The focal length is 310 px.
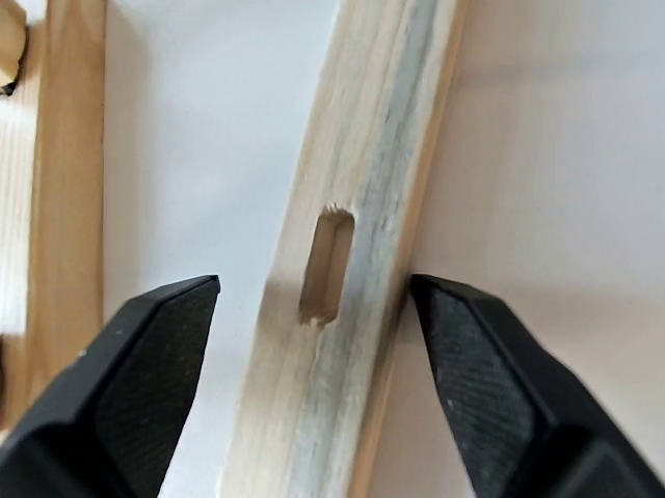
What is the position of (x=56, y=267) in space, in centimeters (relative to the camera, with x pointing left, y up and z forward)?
(10.3, 0.0, 12.3)

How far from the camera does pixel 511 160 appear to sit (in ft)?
0.313

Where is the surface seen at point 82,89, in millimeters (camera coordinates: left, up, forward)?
(110, 82, 144)

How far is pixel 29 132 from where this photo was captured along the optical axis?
0.124 metres

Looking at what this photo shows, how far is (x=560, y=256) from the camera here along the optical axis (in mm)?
88

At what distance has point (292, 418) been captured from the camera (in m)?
0.089

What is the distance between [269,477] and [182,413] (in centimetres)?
3.3

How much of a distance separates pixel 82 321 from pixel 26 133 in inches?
3.10

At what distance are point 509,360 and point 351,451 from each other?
0.047m

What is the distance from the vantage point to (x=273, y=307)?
0.097m

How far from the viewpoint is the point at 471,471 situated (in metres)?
0.067

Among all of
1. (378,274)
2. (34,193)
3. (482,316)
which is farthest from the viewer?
(34,193)

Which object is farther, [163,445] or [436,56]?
[436,56]

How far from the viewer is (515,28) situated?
100mm

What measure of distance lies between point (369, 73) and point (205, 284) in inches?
3.19

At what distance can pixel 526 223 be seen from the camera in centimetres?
9.1

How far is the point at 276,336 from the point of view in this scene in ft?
0.312

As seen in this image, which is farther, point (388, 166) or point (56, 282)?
point (56, 282)

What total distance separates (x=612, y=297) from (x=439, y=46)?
3.30 inches

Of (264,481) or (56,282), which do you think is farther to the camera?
(56,282)

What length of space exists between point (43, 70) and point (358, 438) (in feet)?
0.600

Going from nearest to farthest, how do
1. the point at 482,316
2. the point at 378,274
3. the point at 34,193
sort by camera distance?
the point at 482,316, the point at 378,274, the point at 34,193

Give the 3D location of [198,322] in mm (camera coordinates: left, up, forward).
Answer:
(34, -15, 87)
